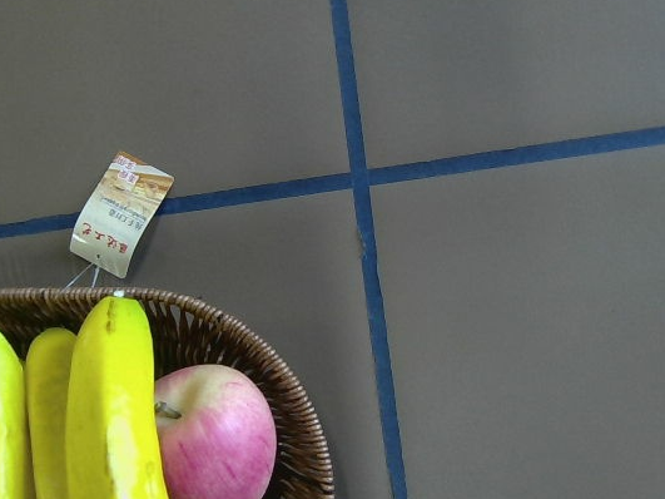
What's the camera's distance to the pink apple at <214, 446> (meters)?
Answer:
0.277 meters
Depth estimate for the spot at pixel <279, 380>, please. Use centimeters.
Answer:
32.0 centimeters
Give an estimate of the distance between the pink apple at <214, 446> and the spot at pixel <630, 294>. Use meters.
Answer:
0.246 meters
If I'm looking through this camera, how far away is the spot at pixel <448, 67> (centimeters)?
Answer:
34.6 centimeters
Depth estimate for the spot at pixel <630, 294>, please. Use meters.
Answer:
0.337 meters
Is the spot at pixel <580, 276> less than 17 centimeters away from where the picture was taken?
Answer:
no
